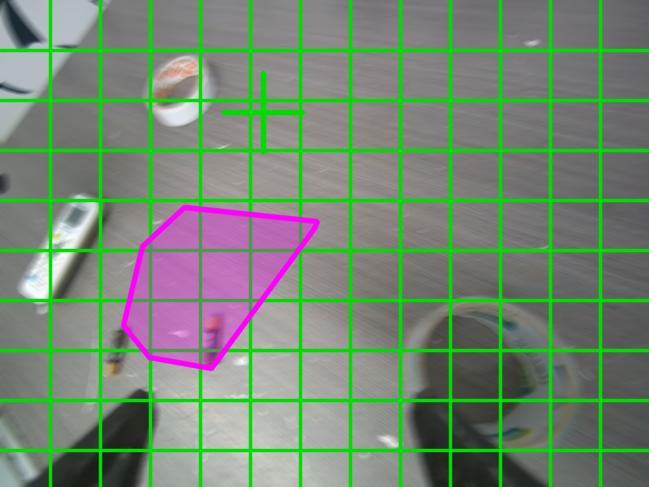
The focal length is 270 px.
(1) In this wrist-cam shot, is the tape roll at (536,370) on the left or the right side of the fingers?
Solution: Right.
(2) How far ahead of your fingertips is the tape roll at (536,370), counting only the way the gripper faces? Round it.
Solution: 7cm.
